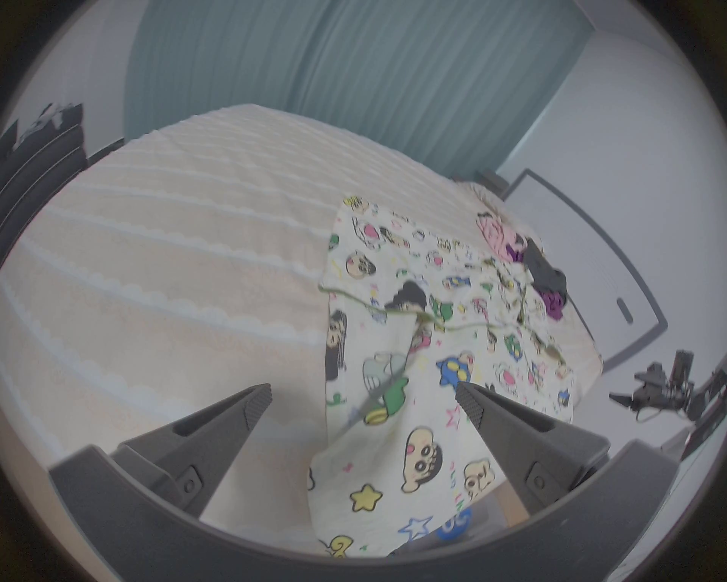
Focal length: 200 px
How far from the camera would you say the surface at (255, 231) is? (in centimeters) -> 21.2 cm
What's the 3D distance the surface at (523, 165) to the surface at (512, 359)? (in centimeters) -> 187.0 cm
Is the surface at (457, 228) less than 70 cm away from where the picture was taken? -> yes
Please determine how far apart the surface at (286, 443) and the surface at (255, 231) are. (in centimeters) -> 21.7 cm
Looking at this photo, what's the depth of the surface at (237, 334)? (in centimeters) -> 13.9 cm
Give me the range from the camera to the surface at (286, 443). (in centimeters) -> 10.7 cm
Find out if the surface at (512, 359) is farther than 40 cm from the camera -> no
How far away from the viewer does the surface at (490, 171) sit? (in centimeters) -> 142.5 cm
